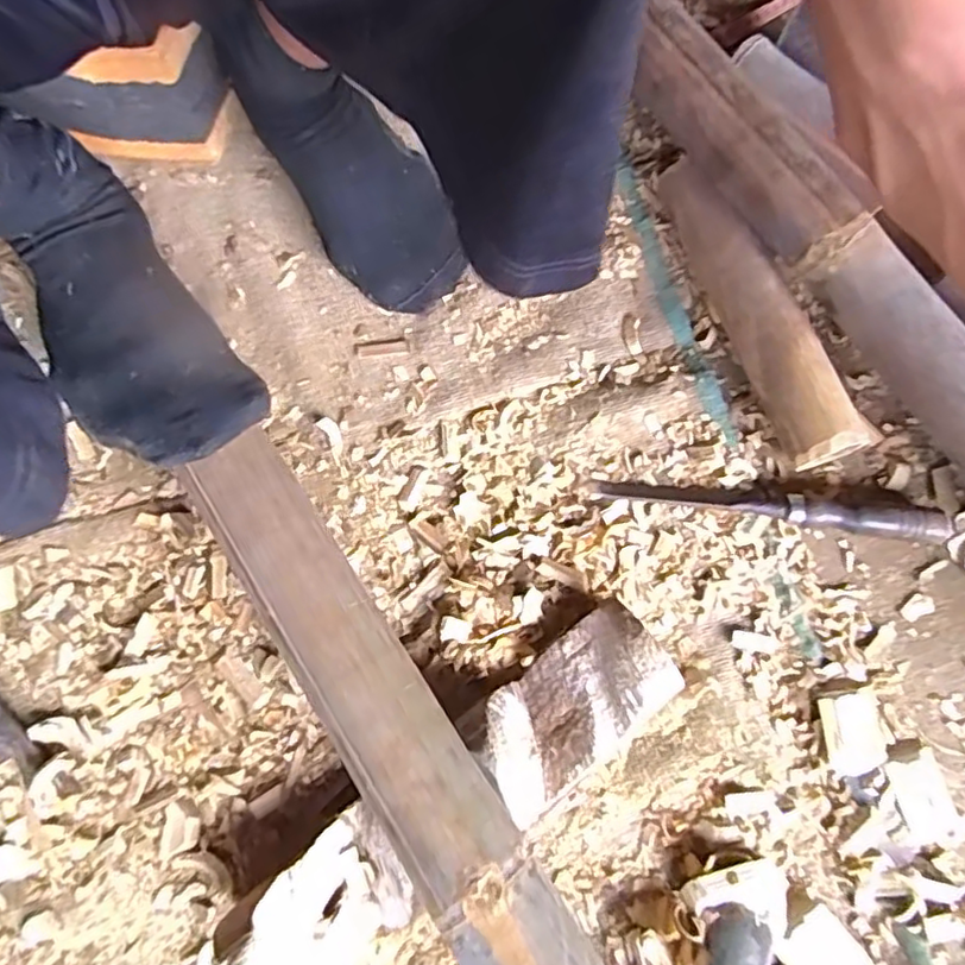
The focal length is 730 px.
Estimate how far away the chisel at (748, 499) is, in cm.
50.0
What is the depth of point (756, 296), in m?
0.508
